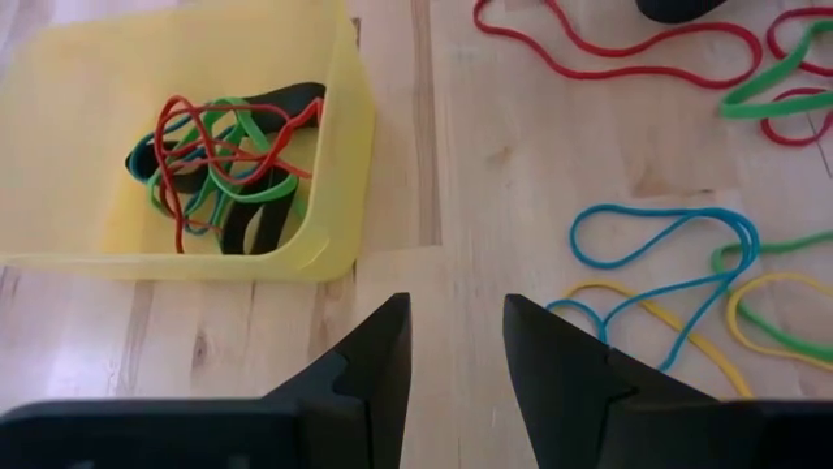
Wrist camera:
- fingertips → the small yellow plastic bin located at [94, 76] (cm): 25.9
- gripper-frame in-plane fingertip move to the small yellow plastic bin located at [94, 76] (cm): left by 19.6, up by 6.1
